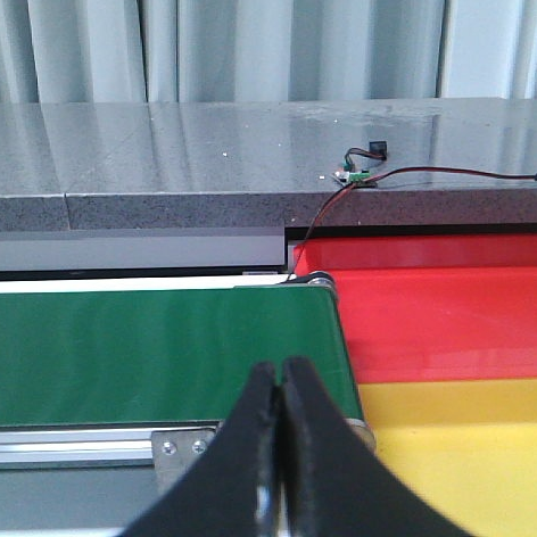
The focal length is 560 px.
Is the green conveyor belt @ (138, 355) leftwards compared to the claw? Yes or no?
Yes
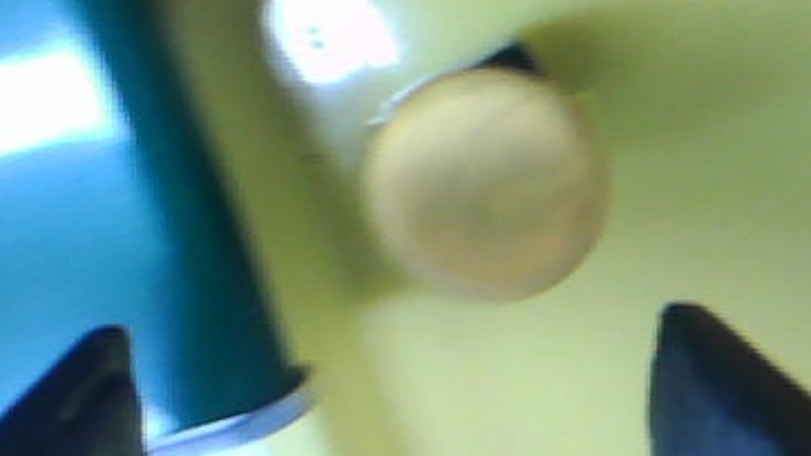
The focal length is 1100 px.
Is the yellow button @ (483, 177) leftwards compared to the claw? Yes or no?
No
